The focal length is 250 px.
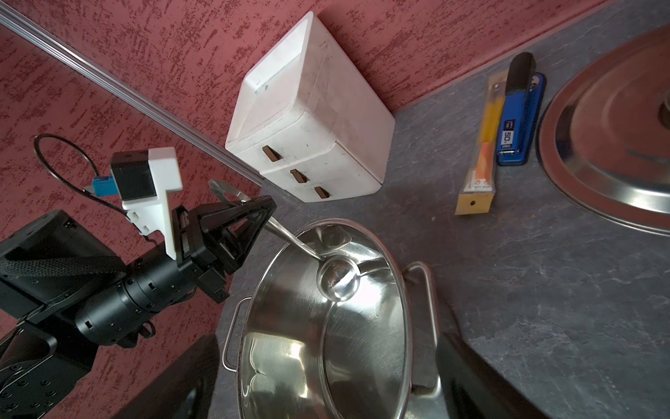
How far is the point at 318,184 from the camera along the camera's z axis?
57.0 cm

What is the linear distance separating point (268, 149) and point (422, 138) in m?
0.312

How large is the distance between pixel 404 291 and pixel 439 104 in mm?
427

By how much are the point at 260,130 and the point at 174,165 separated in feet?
0.869

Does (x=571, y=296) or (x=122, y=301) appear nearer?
(x=122, y=301)

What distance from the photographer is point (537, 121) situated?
0.383 m

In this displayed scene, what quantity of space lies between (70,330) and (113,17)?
2.118 ft

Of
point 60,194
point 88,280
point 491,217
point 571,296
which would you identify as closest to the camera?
point 88,280

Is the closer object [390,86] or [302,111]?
[302,111]

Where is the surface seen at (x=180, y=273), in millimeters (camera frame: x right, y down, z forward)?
(-150, 58, 235)

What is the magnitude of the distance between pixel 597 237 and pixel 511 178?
115 mm

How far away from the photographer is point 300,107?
388 mm

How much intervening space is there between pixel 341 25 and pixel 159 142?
64.3 centimetres

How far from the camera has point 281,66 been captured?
1.764 feet

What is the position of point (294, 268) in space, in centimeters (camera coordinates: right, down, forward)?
(-6.7, 9.0, 40.7)

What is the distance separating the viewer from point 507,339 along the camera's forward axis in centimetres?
30.5

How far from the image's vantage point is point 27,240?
0.585ft

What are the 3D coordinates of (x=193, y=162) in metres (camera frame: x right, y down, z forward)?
(-0.484, -0.148, 0.825)

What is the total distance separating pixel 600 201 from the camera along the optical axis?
11.76 inches

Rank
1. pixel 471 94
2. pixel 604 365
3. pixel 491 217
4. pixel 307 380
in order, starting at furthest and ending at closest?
pixel 471 94, pixel 307 380, pixel 491 217, pixel 604 365

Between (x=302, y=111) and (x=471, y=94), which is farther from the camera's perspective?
(x=471, y=94)

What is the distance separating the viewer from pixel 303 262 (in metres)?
0.408

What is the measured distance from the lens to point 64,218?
0.198 metres
